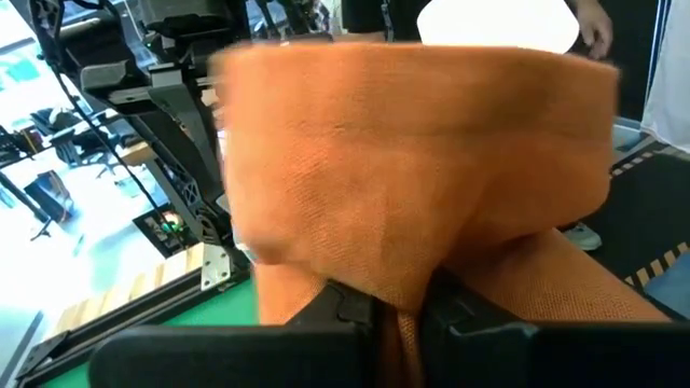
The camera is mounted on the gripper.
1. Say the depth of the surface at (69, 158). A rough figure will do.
From where the picture was taken, the surface at (69, 158) is about 337 centimeters away.
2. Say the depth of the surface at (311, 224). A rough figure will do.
From where the picture was taken, the surface at (311, 224) is about 8 centimeters away.
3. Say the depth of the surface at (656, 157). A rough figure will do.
From where the picture was taken, the surface at (656, 157) is about 155 centimeters away.
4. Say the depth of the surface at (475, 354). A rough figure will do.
From where the picture was taken, the surface at (475, 354) is about 5 centimeters away.
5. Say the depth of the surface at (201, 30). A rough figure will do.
From where the picture was taken, the surface at (201, 30) is about 24 centimeters away.
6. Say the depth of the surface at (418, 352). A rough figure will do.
From where the picture was taken, the surface at (418, 352) is about 7 centimeters away.
